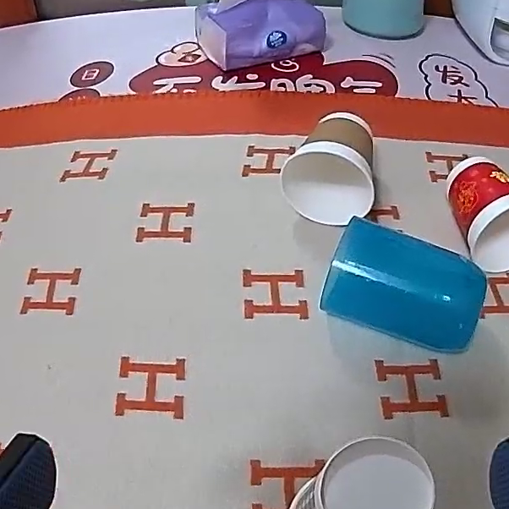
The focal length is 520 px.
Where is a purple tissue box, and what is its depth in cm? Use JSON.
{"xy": [259, 28], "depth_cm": 54.8}
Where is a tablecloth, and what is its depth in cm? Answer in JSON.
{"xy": [67, 362], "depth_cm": 34.7}
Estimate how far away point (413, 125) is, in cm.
50.8
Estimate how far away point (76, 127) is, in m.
0.510
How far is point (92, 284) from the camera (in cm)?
38.7
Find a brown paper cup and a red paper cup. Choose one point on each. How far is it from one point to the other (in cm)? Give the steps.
Brown paper cup: pixel (328, 181), depth ~ 40.3 cm
Red paper cup: pixel (497, 216), depth ~ 34.8 cm
Offset across the image ~ 12.2 cm
Depth offset = 40.3 - 34.8 = 5.5 cm
Distance = sqrt(offset across the image**2 + depth offset**2) = sqrt(12.2**2 + 5.5**2) = 13.4 cm
